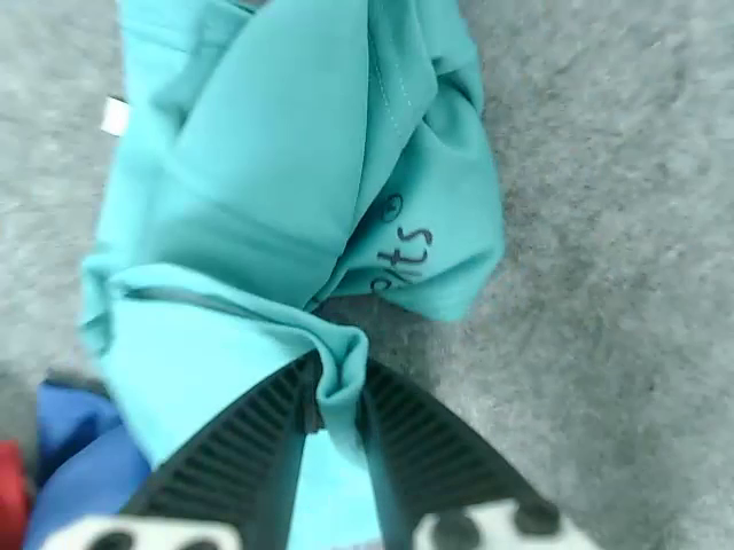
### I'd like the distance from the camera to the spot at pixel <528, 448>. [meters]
It's roughly 0.237 meters from the lens.

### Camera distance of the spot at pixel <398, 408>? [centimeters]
About 10.9 centimeters.

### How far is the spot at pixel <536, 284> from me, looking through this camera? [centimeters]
I'd say 21.8 centimeters.

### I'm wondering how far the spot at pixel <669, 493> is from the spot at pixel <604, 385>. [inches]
I get 2.5 inches.

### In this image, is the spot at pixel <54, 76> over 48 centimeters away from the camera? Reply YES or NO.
NO.

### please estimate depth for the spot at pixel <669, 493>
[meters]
Estimated at 0.236 meters.

